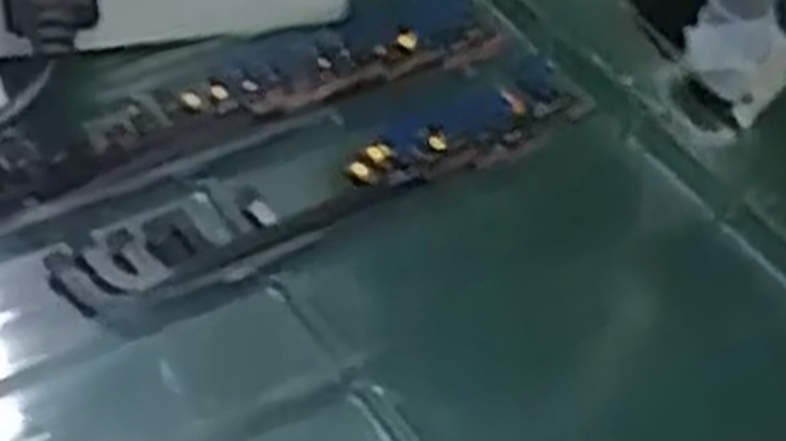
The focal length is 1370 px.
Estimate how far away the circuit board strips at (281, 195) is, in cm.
39.5
